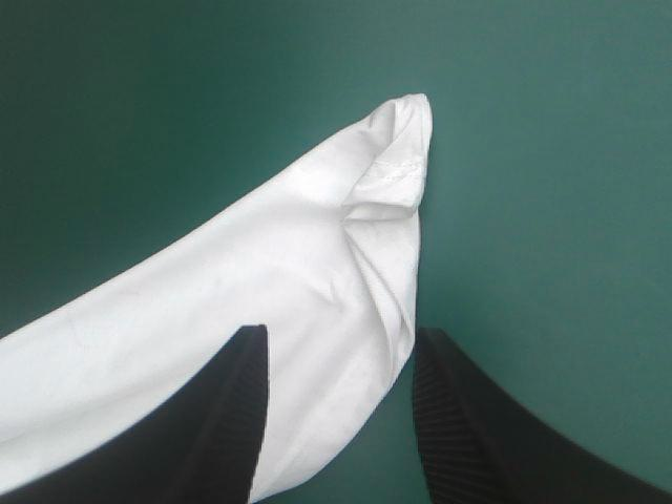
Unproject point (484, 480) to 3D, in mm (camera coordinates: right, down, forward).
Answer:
(20, 34, 70)

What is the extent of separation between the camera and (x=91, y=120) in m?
0.31

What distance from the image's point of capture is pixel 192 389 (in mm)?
89

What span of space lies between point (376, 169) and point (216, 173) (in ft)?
0.30

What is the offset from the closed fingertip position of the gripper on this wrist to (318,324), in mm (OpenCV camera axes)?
(-10, 18, 142)

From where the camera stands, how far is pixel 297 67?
0.945ft

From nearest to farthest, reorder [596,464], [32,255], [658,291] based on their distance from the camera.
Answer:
1. [596,464]
2. [658,291]
3. [32,255]

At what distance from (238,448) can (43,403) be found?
24.7cm

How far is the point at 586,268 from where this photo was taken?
9.81 inches

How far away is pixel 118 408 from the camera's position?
279mm

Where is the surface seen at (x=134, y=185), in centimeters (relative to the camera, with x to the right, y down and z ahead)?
(-11.5, -2.4, 30.0)

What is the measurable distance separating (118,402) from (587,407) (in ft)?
0.78

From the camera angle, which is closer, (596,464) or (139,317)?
(596,464)

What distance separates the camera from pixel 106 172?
304 mm

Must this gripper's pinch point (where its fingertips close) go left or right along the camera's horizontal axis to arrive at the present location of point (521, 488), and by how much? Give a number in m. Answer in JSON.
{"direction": "right", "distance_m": 0.021}

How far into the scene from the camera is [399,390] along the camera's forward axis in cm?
26.1

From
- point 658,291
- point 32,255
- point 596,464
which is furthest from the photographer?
point 32,255

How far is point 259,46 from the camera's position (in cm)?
29.4

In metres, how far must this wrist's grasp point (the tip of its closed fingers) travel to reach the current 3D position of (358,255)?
0.14

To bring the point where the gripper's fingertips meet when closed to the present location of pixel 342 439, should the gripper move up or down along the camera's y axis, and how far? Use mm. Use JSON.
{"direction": "down", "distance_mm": 72}

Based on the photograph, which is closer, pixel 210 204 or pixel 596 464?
pixel 596 464

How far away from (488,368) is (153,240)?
19.1 cm

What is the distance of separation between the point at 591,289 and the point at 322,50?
7.25 inches

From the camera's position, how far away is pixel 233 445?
0.293ft

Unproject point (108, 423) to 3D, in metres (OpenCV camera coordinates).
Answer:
(-0.121, 0.105, 0.279)

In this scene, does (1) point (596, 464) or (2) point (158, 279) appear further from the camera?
(2) point (158, 279)

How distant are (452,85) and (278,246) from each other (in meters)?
0.12
